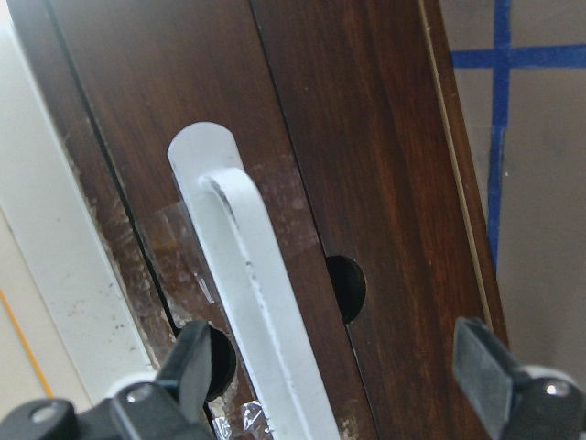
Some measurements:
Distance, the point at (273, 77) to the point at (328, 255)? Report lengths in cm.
9.1 centimetres.
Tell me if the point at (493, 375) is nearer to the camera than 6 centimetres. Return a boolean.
False
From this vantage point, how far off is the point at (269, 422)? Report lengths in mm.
204 millimetres.
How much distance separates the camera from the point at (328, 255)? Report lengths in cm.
21.9 centimetres.
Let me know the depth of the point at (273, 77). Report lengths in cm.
20.0 centimetres.
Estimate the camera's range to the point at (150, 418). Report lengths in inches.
3.5 inches.
